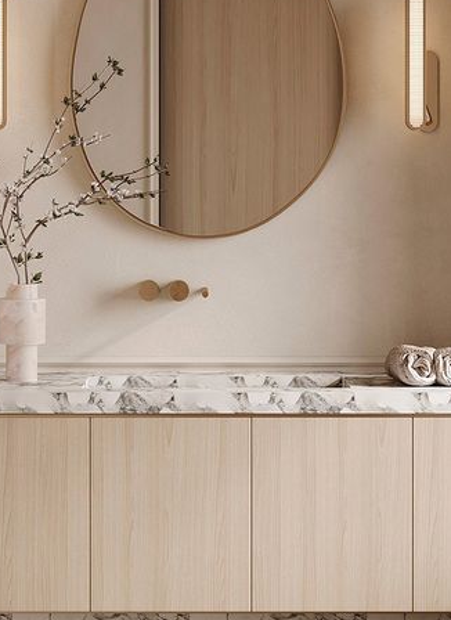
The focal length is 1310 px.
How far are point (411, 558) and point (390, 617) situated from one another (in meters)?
0.20

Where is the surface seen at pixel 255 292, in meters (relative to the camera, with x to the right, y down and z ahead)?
(0.08, -0.05, 3.39)

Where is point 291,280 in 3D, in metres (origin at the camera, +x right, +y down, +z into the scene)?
(0.17, -0.08, 3.39)

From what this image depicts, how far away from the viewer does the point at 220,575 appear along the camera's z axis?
3077 millimetres

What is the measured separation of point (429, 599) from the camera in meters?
3.10

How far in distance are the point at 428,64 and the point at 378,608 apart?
1337mm

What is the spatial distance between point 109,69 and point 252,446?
1.02 metres

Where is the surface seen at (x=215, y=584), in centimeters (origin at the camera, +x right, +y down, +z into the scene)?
(-2, 63, 308)

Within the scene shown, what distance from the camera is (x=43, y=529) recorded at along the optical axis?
10.0 feet

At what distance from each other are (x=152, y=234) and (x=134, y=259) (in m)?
0.08

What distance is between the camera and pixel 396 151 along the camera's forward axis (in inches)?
132

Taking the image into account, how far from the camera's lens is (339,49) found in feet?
10.8

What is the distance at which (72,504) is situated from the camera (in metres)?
3.05

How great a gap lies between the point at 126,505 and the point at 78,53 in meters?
1.13

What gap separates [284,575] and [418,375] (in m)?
0.56

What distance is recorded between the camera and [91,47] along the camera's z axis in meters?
3.29

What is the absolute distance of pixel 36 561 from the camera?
306 centimetres

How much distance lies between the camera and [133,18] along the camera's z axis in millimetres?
3292
